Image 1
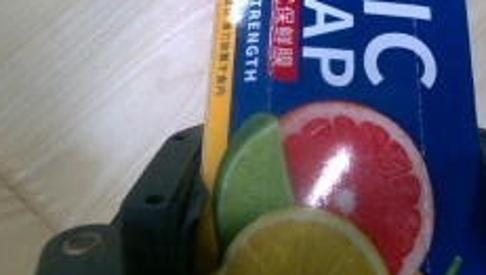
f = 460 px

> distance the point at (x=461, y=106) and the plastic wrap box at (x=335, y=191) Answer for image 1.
Roughly 3.2 centimeters in a straight line.
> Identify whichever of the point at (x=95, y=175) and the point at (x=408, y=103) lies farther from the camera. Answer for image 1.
The point at (x=95, y=175), I'd say.
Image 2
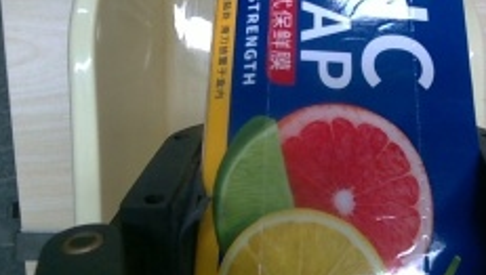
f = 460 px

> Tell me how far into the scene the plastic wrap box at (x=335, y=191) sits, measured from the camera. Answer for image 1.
Estimated at 8.1 centimeters.
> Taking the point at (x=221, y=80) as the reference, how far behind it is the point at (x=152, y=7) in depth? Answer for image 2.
It's 20.7 centimeters farther away.
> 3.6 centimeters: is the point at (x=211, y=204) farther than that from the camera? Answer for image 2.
Yes.
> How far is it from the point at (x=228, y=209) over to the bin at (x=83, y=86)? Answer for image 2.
11.6 centimeters
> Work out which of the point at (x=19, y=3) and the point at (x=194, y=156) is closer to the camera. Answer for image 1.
The nearer one is the point at (x=194, y=156).
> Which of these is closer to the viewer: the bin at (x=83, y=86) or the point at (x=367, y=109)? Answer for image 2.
Looks like the point at (x=367, y=109).
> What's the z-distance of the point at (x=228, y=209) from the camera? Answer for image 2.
8.2 centimeters.
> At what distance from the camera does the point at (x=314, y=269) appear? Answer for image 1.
Its depth is about 7.6 centimeters.
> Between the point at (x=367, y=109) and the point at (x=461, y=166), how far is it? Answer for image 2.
Approximately 2.1 centimeters.
